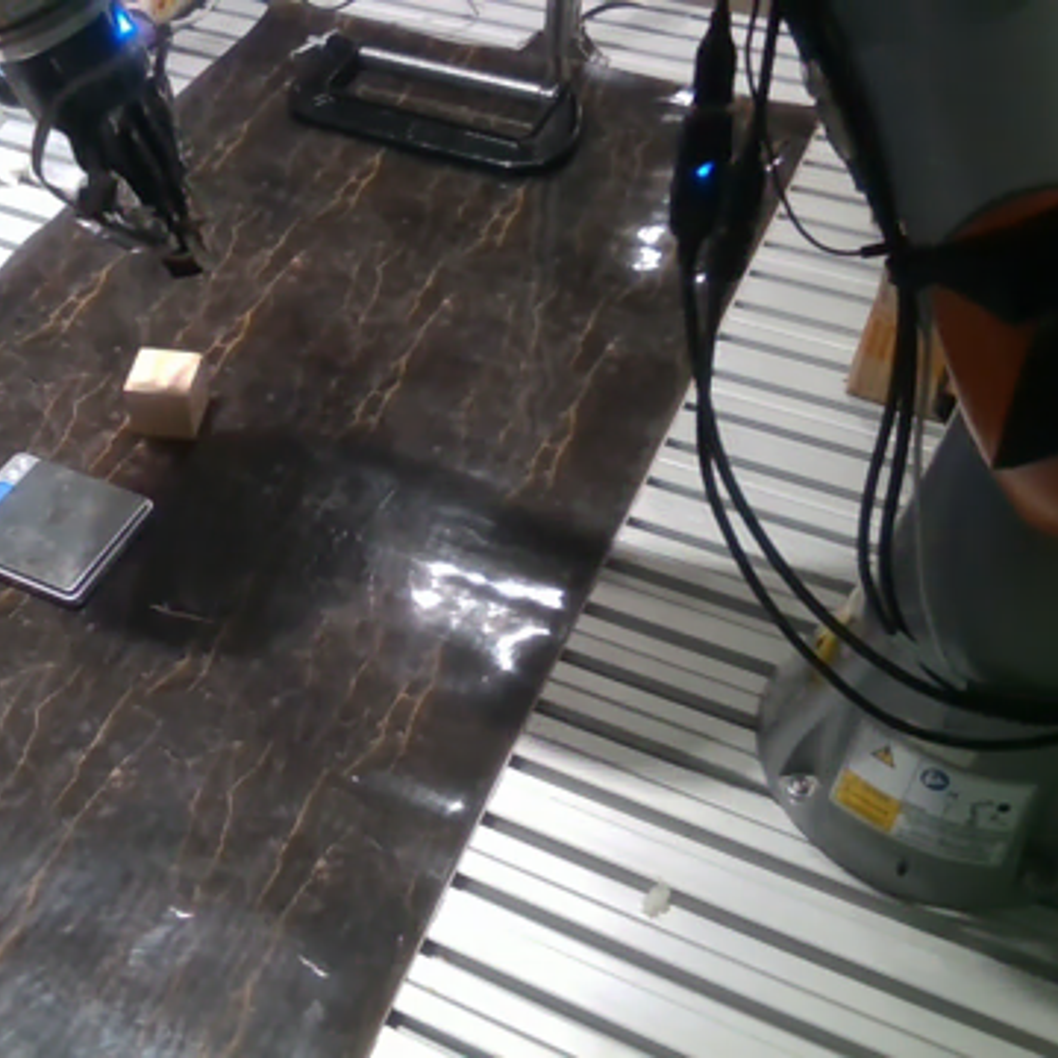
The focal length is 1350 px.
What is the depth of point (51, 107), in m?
0.733
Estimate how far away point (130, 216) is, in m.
0.768
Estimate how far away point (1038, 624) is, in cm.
65.7
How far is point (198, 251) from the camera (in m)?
0.855
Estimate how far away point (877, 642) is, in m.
0.703
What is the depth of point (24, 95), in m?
0.734
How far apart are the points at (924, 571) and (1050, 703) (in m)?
0.086
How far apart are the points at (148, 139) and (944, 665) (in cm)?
52.4
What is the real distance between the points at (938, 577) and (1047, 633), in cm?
5.5
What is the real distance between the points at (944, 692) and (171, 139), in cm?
53.9
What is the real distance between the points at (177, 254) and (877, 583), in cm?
44.7
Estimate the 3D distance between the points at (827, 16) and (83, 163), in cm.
41.6
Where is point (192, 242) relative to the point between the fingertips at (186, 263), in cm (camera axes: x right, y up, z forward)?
0.4, 1.2, -0.6
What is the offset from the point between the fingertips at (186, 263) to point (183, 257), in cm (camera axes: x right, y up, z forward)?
0.1, 0.0, -1.9
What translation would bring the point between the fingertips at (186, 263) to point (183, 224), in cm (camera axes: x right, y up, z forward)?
0.0, 2.1, -1.6
